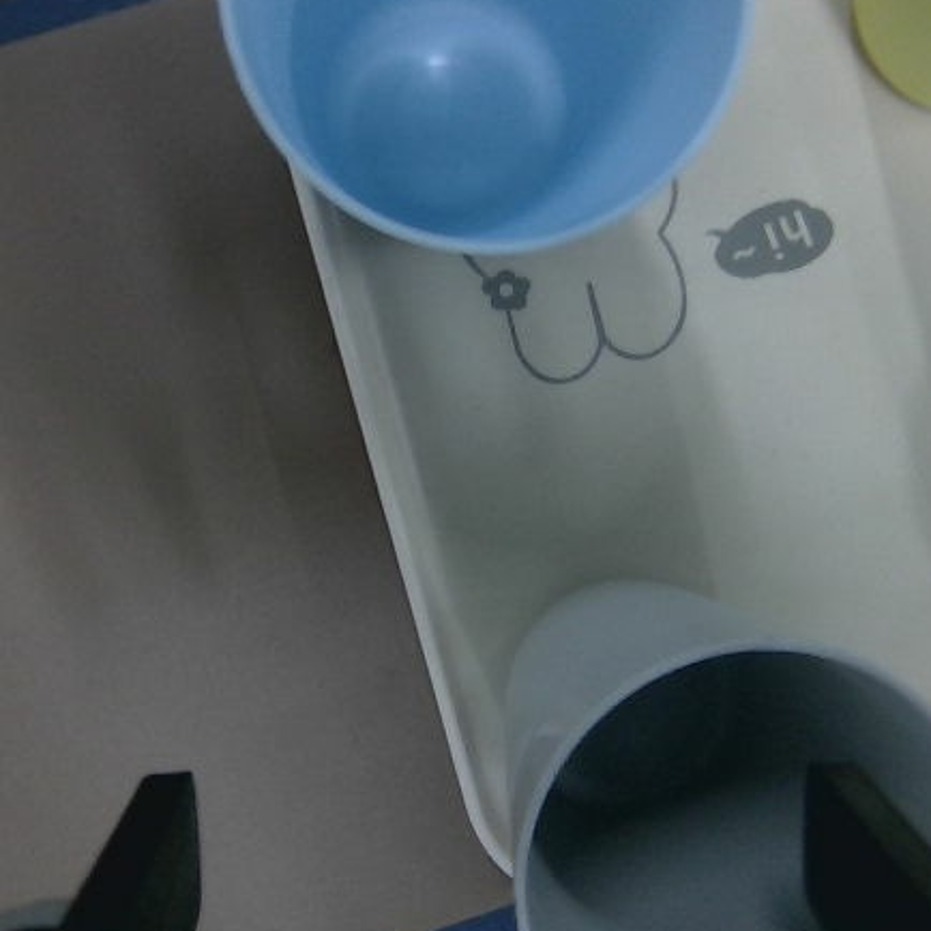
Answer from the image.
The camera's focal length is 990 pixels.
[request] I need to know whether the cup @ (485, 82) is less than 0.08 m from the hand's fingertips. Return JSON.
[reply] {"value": false}
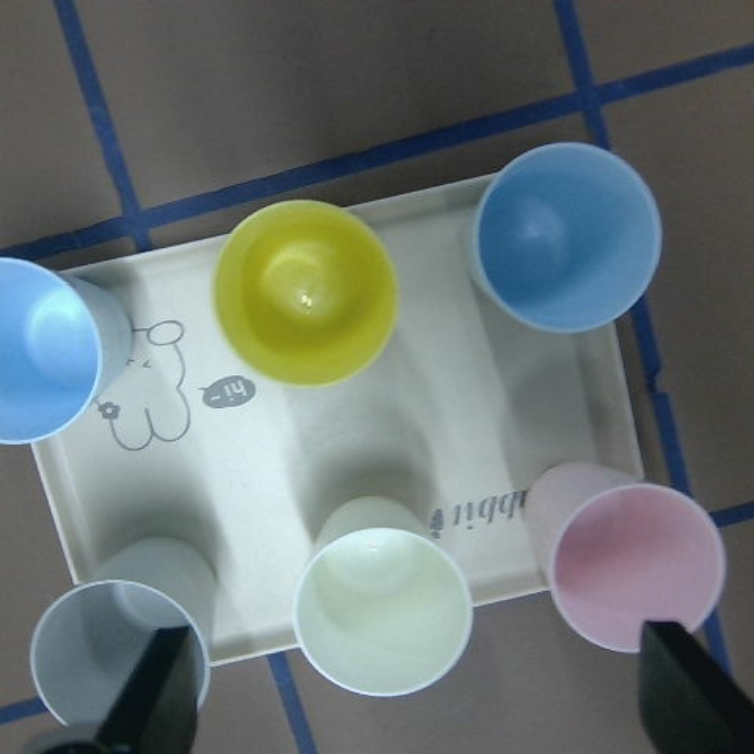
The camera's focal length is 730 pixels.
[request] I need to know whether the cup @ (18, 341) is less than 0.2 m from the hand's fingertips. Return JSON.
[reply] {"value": false}
